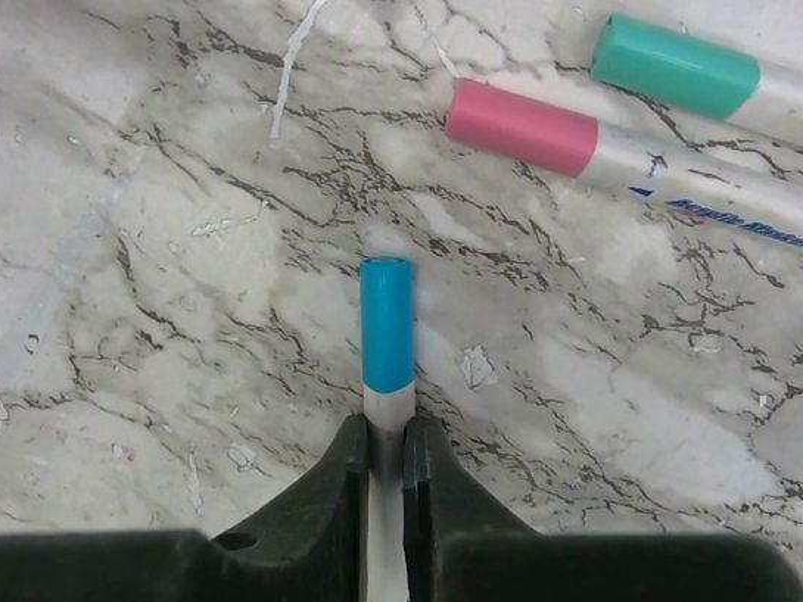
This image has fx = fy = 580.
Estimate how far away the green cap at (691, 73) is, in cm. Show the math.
Actual span ≈ 3.2 cm
Opposite edges: (597, 43), (752, 93)
Span in pixels = √((752 − 597)² + (93 − 43)²) = 163 px
Distance from the camera = focal length × actual span / span in pixels = 580 × 3.2 / 163 = 11.4 cm
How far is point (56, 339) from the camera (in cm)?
14.9
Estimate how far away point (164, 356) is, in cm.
14.9
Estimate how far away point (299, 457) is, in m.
0.157
